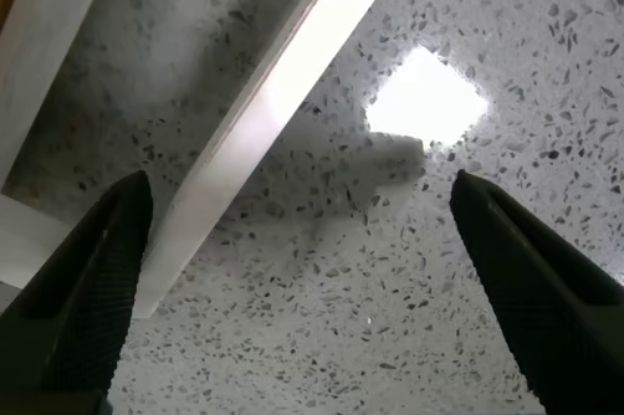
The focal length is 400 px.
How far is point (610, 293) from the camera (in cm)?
7.5
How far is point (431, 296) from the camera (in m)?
0.163
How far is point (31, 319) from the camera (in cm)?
7.2
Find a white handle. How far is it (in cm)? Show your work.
Position in the image: (252, 119)
Edge pixels: (220, 123), (264, 154)
Apparent size = √((264 - 220)² + (154 - 123)²) = 54 px
Real size ≈ 1.3 cm
Depth = focal length × real size / apparent size = 400 × 1.3 / 54 = 9.6 cm
